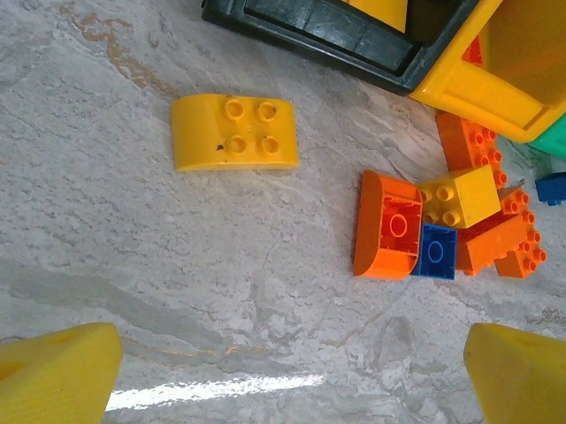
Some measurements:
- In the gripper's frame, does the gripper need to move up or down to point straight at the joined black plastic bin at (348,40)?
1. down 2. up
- 2. up
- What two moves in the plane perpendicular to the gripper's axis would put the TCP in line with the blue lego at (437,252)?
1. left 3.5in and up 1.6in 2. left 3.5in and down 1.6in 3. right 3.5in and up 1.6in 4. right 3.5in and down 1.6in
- 4. right 3.5in and down 1.6in
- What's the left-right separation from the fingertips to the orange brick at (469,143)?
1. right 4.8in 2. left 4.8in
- 1. right 4.8in
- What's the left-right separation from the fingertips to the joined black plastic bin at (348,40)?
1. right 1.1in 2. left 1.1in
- 1. right 1.1in
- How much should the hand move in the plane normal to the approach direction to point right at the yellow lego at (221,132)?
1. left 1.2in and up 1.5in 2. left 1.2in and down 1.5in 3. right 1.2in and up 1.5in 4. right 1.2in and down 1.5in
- 1. left 1.2in and up 1.5in
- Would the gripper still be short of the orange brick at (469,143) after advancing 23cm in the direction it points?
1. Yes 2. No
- 2. No
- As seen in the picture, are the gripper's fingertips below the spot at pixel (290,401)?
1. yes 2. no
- 2. no
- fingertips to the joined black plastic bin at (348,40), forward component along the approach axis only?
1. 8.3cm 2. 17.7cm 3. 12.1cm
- 3. 12.1cm
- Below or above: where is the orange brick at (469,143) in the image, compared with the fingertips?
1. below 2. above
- 2. above
